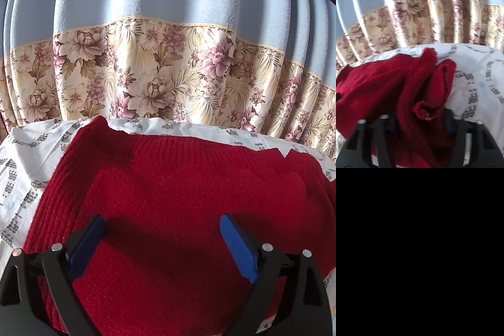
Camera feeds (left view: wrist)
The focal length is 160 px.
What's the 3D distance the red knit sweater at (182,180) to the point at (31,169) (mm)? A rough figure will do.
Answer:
227 mm
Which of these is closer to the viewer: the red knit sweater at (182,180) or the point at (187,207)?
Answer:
The point at (187,207)
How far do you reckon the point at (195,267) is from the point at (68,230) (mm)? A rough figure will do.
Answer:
100 mm
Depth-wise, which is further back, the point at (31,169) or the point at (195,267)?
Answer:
The point at (31,169)
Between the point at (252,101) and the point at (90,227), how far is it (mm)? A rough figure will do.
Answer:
551 mm
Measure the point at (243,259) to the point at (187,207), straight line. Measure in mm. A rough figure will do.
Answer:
68 mm
